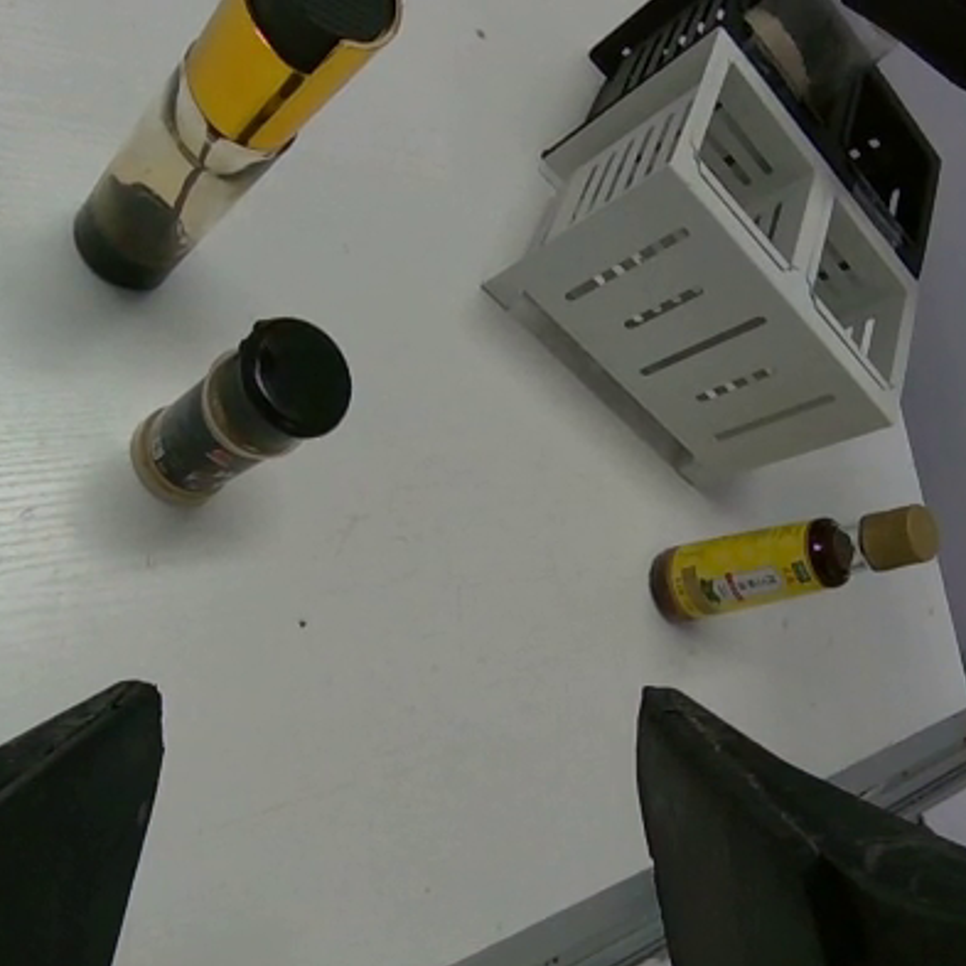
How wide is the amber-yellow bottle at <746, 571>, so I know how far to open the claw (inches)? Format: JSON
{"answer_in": 1.4}
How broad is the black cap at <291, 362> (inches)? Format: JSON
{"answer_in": 1.6}
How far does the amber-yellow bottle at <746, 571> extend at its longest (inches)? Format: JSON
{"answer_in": 6.1}
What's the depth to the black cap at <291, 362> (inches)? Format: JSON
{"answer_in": 12.4}
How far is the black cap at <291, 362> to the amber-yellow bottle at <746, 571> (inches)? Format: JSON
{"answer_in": 11.6}
